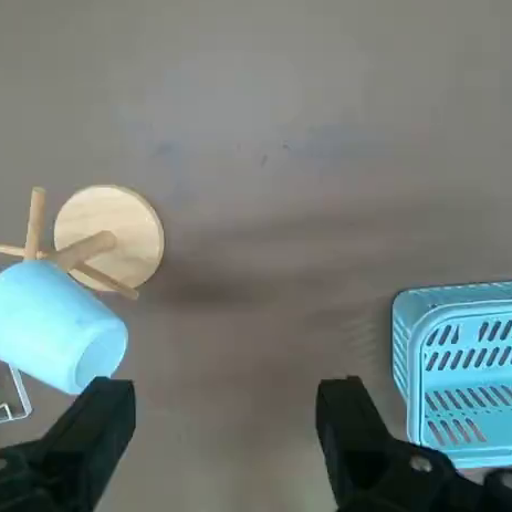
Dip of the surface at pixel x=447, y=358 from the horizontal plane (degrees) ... 1°
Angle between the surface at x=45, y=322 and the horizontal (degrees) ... 44°
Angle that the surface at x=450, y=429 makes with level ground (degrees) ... 82°
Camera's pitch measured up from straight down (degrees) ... 12°
